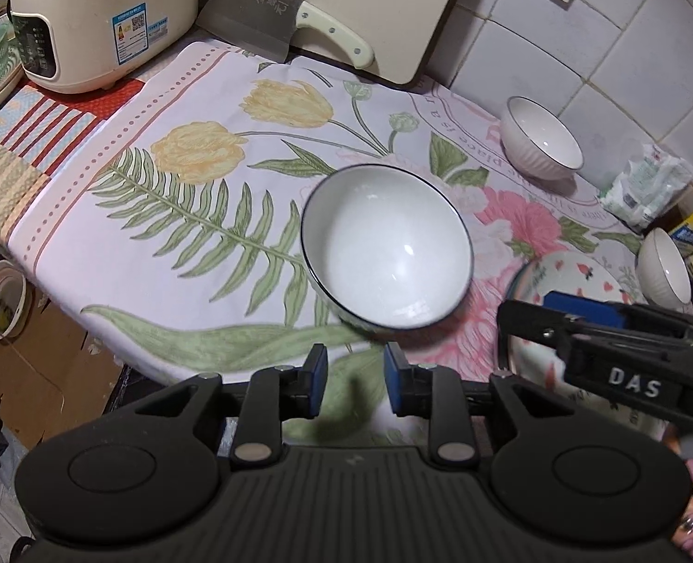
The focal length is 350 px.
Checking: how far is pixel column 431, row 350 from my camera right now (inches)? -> approximately 10.1 inches
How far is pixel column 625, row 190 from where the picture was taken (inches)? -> approximately 14.1 inches
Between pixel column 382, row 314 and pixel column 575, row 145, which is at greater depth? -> pixel column 575, row 145
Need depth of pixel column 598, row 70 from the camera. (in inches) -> approximately 11.2 inches
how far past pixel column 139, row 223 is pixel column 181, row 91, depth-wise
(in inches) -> approximately 2.4 inches
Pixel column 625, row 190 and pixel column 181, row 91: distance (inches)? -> approximately 23.1 inches
